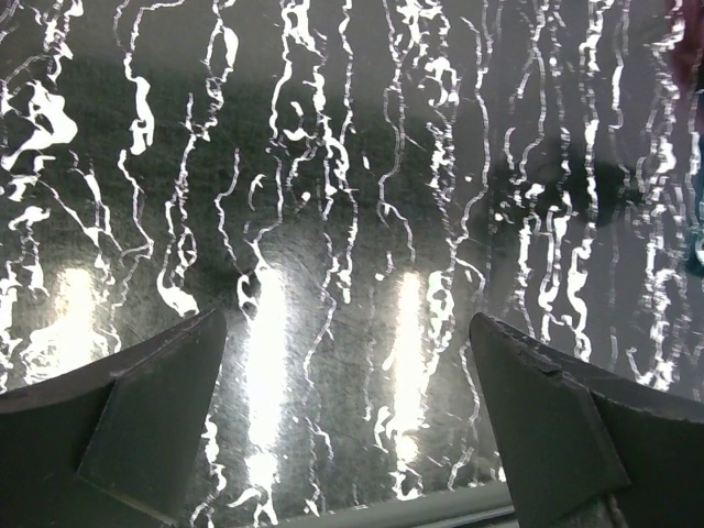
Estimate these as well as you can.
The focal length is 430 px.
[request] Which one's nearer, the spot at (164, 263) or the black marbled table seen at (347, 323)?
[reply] The spot at (164, 263)
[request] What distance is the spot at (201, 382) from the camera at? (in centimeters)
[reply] 12.7 centimeters
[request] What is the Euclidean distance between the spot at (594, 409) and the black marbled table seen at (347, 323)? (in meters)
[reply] 0.281 meters
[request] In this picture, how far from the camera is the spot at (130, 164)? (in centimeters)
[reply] 29.0 centimeters
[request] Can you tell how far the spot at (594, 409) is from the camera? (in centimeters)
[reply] 7.7 centimeters
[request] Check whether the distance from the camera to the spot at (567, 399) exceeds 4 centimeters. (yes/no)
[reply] Yes
